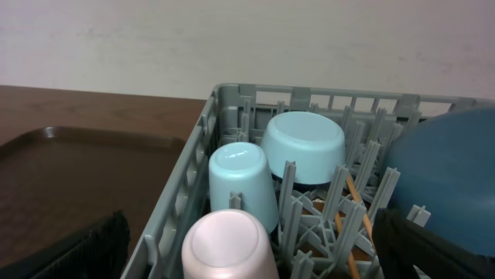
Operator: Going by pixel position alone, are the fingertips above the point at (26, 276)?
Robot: yes
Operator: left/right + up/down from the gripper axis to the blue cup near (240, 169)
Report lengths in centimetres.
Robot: left 0.5 and down 4.7
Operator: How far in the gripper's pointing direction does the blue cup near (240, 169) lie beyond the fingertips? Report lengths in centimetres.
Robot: 12.1
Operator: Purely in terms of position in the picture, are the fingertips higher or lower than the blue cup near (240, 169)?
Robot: lower
